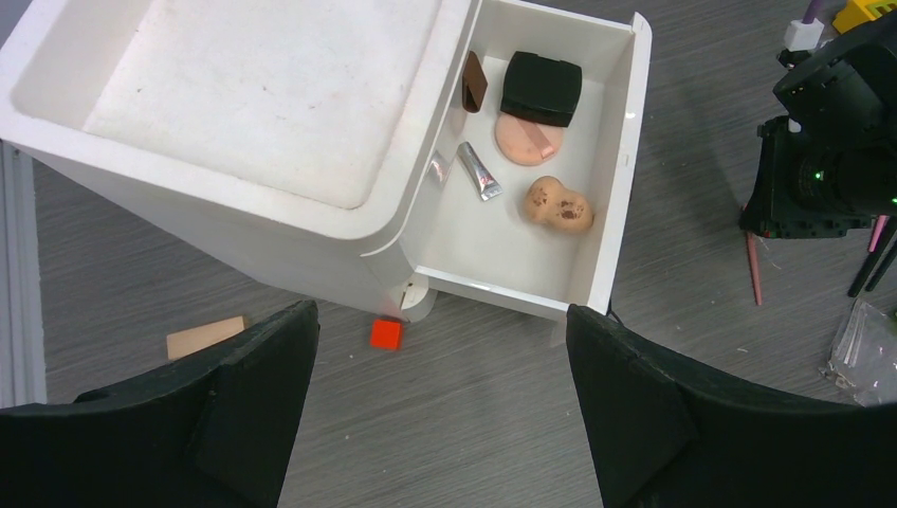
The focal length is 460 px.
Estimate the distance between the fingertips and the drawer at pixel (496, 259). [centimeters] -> 23.2 cm
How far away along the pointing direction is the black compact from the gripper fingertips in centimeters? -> 28.6 cm
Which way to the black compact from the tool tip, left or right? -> Right
